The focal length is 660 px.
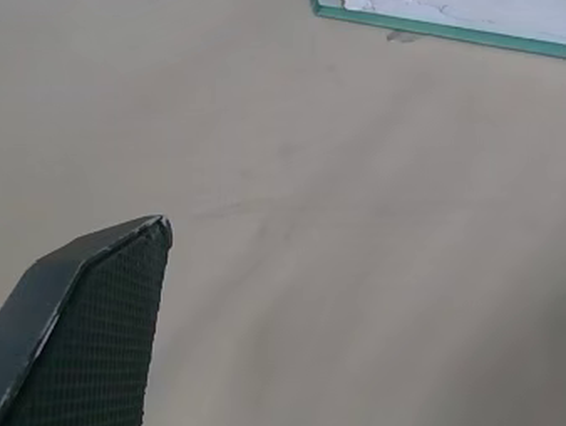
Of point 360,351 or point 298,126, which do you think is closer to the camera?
point 360,351

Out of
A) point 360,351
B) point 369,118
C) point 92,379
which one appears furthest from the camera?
point 369,118

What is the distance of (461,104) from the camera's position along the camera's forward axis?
8.32 inches

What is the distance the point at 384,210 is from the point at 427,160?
23mm

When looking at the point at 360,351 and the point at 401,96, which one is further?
the point at 401,96

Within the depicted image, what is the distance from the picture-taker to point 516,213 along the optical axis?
0.600 feet

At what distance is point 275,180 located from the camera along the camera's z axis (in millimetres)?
205

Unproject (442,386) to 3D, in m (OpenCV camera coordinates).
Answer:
(0.038, 0.041, 0.158)

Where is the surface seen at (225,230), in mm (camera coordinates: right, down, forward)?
(-17, 5, 198)

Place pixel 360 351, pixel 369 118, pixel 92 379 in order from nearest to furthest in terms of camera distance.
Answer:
1. pixel 92 379
2. pixel 360 351
3. pixel 369 118

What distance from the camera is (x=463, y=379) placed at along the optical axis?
0.514 ft

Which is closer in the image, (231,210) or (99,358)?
(99,358)

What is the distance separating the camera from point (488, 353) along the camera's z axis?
15.9 centimetres

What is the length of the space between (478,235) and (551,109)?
5.6 cm

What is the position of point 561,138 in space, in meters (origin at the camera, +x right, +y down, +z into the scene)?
(0.087, -0.023, 0.197)

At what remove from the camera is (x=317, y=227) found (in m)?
0.193

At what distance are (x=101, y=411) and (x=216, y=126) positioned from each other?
0.507 feet

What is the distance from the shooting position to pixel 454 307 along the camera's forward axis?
16.9 cm

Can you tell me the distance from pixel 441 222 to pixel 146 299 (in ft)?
0.364

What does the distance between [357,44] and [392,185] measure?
66 mm

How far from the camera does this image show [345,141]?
0.210m

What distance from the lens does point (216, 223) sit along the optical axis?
200mm

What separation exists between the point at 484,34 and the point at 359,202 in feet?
0.276
